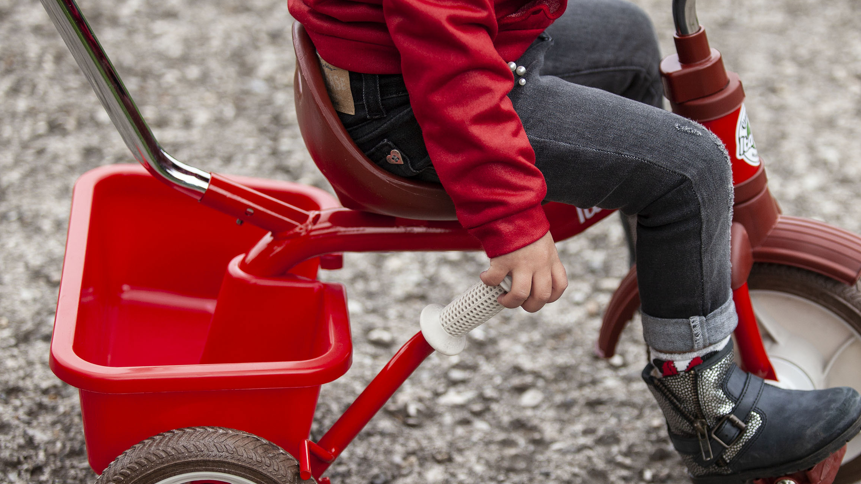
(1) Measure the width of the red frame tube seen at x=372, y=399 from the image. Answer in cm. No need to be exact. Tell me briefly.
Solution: For the red frame tube seen at x=372, y=399, the width is 2 centimeters.
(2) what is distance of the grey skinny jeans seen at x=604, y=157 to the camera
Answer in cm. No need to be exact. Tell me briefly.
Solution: The camera is separated from the grey skinny jeans seen at x=604, y=157 by 101 centimeters.
